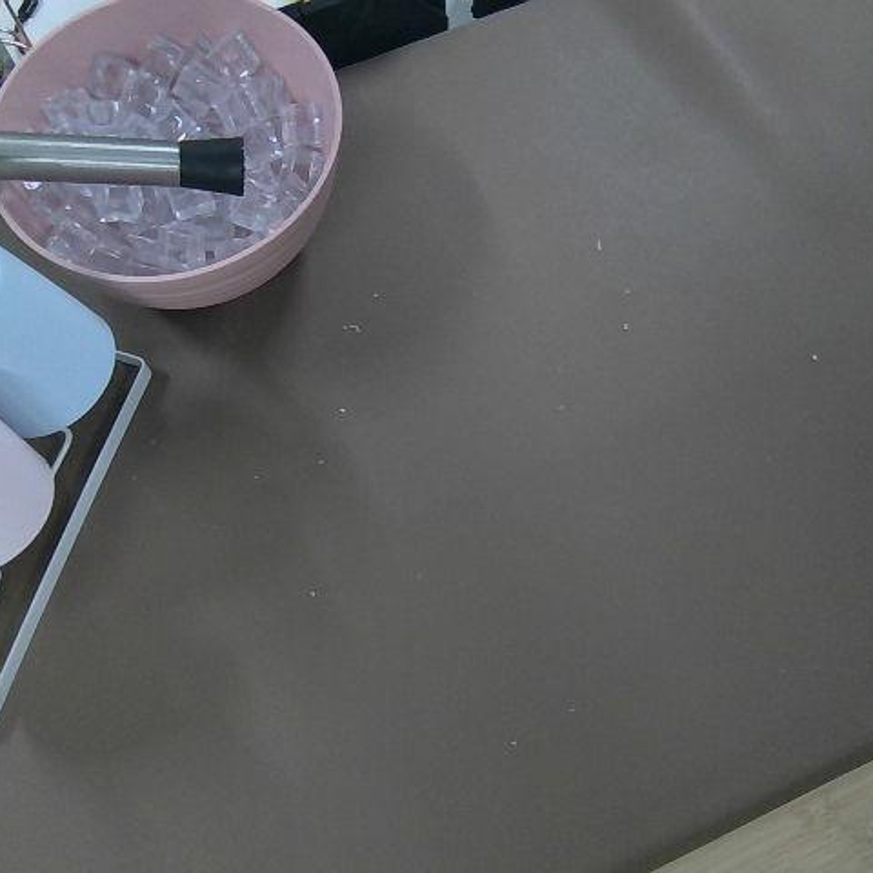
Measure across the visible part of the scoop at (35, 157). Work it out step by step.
Physical size ≈ 2.3 cm
Opposite edges: (35, 179), (36, 134)
Size in the image = √((36 − 35)² + (179 − 134)²) = 45 px
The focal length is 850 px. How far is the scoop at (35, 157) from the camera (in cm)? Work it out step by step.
Depth = focal length × physical size / size in the image = 850 × 2.3 / 45 = 43.4 cm
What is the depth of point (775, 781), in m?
0.428
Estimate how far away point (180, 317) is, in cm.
53.2
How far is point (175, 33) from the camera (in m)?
0.518
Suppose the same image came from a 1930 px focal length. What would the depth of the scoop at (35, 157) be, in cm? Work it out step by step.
Depth = focal length × physical size / size in the image = 1930 × 2.3 / 45 = 98.6 cm
